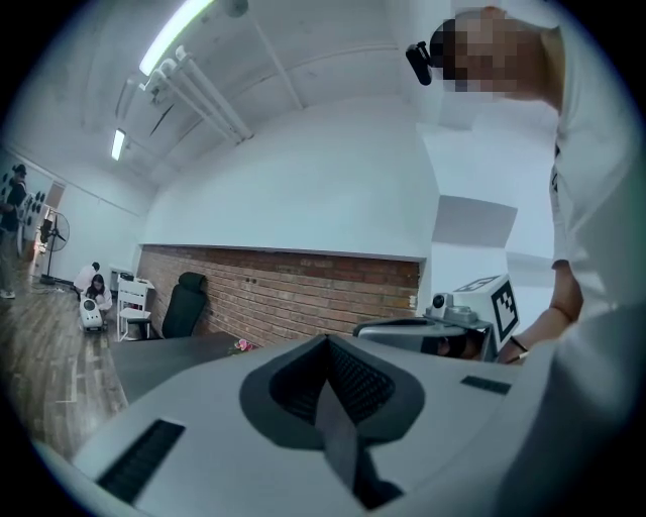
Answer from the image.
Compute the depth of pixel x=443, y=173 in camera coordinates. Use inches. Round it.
I'd estimate 19 inches.
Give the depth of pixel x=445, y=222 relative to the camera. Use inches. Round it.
Somewhere near 21 inches.
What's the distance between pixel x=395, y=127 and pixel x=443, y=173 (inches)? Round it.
Around 30 inches.
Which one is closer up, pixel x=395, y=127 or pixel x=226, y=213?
Pixel x=395, y=127 is in front.
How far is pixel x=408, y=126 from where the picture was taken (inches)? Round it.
Roughly 34 inches.
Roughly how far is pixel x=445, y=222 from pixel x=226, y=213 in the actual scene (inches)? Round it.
Around 60 inches, point to point.
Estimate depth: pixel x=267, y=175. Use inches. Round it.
Looks like 44 inches.
